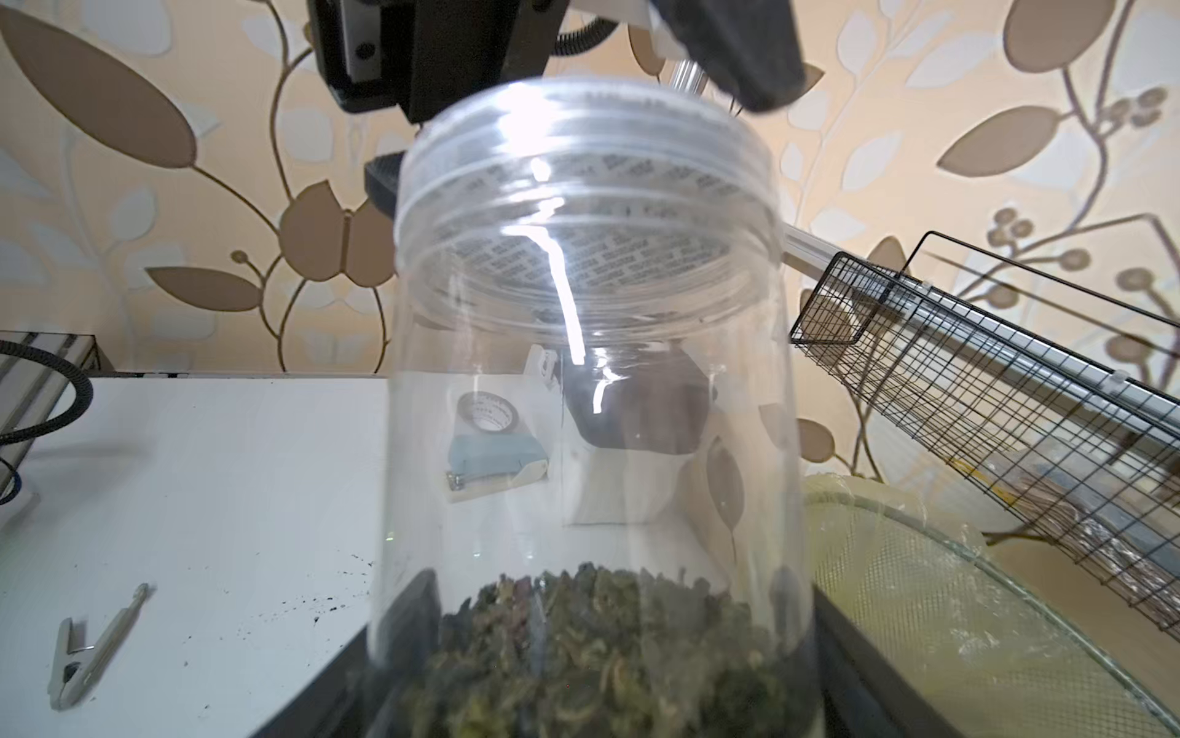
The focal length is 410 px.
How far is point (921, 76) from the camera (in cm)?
47.0
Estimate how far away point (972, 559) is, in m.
0.305
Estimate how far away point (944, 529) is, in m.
0.317
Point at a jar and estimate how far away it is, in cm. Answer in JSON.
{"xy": [559, 401], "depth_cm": 6.1}
